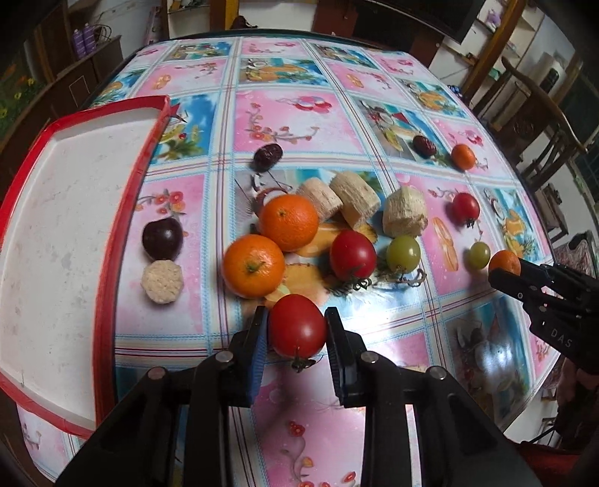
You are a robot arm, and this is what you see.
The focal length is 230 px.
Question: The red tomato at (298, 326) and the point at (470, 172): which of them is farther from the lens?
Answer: The point at (470, 172)

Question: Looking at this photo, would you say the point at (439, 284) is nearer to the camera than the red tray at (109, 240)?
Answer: No

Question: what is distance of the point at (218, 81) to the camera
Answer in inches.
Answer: Roughly 9.0 inches

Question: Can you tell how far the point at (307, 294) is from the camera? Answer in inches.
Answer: Roughly 5.6 inches

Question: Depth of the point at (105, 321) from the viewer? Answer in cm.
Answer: Roughly 9.4 centimeters

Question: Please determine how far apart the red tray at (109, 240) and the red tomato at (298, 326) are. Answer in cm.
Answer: Roughly 12.1 centimeters

